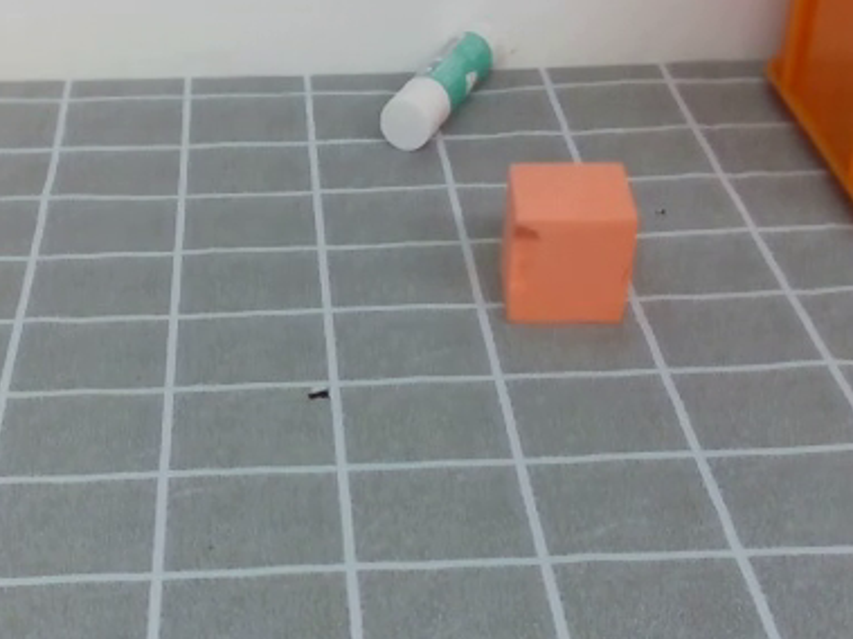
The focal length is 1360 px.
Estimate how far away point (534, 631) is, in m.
0.329
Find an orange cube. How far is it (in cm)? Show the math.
Position in the image: (570, 232)
Endpoints: (569, 165), (569, 322)
Size in pixels = 322 − 165 = 157 px
True size ≈ 5.0 cm
Depth = focal length × true size / size in pixels = 1360 × 5.0 / 157 = 43.3 cm
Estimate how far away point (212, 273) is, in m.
0.465
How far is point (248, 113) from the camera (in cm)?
56.1
